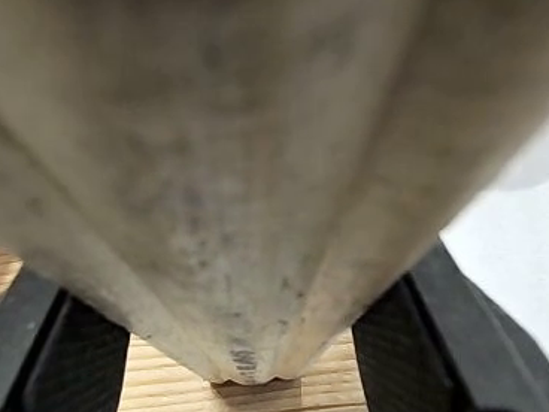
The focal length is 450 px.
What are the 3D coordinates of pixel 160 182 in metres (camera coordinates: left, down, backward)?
(0.012, -0.002, -0.045)

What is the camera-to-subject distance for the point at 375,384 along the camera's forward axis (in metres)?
0.081

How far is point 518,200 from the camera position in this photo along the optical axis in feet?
0.717

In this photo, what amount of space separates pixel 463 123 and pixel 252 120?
0.064ft

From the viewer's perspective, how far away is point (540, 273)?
0.199 meters

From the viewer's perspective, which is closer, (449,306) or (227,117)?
(227,117)

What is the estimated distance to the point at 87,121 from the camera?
0.127ft

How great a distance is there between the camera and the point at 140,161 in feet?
0.141

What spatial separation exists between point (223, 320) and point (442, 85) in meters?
0.049

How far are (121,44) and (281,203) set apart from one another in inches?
0.95

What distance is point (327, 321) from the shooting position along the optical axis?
8.1 cm

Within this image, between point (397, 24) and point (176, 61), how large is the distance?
0.057 feet

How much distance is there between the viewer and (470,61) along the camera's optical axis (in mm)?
38

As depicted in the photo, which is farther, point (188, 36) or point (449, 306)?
point (449, 306)

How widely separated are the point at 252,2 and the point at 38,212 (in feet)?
0.112

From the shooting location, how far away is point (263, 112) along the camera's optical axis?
4.0 cm

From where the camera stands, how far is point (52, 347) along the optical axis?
6.0 centimetres

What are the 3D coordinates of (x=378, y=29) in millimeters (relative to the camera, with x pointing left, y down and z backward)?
(-8, -14, -35)

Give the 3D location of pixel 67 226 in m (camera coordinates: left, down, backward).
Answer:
(0.024, 0.002, -0.051)

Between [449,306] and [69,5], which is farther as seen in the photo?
[449,306]
